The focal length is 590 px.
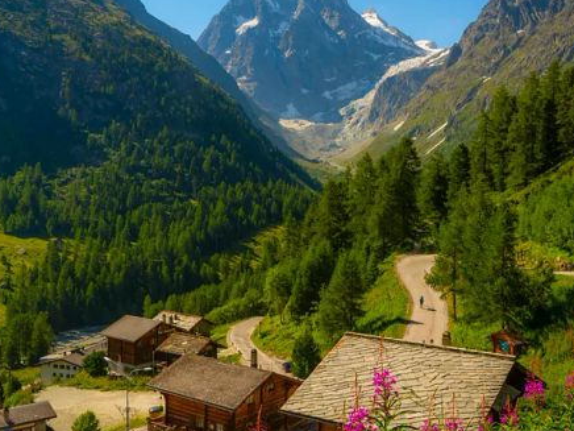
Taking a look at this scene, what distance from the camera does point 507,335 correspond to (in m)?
34.8

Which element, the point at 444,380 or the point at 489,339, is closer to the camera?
the point at 444,380

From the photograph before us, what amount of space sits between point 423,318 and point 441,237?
7.10 m

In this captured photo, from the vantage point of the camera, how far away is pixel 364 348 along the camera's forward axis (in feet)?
87.2

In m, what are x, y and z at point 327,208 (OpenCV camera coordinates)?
(5.40, -0.90, 78.94)

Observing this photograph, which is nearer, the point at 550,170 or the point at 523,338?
the point at 523,338

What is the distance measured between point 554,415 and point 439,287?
1711 inches

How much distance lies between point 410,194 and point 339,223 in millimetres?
12648

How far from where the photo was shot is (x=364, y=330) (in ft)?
171

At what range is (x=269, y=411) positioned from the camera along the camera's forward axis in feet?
148

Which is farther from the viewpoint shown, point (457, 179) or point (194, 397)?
point (457, 179)

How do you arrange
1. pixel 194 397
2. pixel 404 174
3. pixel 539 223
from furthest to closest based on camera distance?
pixel 404 174
pixel 539 223
pixel 194 397

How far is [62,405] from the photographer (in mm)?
74156

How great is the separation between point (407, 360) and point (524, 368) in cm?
526

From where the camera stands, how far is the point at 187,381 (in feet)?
155

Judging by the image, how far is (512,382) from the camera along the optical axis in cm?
2449

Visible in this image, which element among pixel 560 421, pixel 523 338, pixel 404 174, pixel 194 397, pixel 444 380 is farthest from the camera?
pixel 404 174

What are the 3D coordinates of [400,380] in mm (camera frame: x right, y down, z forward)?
(4316, 6211, 22500)

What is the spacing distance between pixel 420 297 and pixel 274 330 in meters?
29.2

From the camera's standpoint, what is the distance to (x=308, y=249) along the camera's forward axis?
249ft

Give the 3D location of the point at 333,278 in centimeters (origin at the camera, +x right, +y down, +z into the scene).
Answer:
(410, 549, 5172)

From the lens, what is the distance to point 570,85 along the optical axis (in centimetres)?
7607

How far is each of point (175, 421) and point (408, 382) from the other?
29.5 meters
